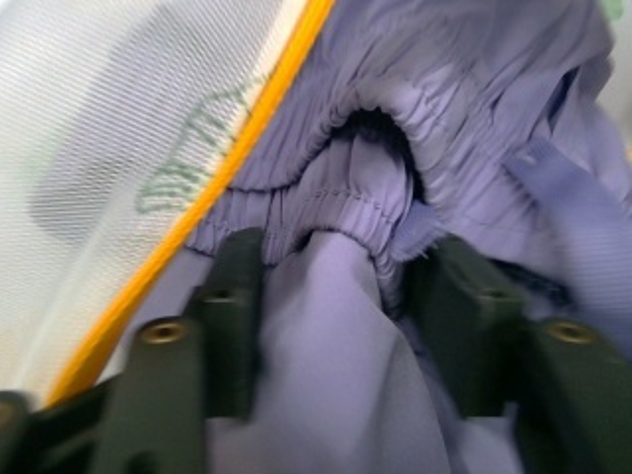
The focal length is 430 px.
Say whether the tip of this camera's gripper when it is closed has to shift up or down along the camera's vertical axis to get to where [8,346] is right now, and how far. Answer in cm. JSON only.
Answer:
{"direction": "down", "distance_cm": 2.5}

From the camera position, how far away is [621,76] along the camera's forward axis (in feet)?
0.58

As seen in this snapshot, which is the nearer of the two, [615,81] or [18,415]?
[18,415]

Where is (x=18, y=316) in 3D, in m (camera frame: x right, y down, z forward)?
(-0.092, 0.025, 0.127)

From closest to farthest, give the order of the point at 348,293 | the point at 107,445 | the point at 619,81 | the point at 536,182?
the point at 107,445 < the point at 348,293 < the point at 536,182 < the point at 619,81

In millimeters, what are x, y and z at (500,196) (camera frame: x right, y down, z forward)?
(50, -11, 120)

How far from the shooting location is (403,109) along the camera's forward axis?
0.275 ft

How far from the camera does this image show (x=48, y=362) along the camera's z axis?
11.0 centimetres

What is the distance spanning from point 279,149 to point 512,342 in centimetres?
6.8

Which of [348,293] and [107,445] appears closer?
[107,445]

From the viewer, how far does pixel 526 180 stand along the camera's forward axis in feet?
0.40

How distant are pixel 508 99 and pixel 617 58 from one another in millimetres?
103

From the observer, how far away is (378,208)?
84 mm

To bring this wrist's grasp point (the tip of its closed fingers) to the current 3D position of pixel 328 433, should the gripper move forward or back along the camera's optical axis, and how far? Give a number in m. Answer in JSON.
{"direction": "back", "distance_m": 0.054}

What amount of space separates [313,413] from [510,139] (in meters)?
0.10

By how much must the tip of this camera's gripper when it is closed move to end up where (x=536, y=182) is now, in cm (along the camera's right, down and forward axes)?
(5.7, -2.3, 0.7)

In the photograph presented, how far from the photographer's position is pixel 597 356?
0.204ft

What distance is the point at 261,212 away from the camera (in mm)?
109

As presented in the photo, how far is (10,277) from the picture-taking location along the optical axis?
0.13m

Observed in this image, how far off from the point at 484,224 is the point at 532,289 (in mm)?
20

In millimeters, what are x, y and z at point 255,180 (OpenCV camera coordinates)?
(-16, -15, 110)

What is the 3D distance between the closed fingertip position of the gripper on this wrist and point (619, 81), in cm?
14.9

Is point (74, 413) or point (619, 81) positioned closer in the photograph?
point (74, 413)

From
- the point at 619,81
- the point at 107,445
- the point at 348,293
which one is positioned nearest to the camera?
the point at 107,445

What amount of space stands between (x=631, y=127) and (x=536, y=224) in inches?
3.29

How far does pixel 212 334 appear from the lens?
6.8cm
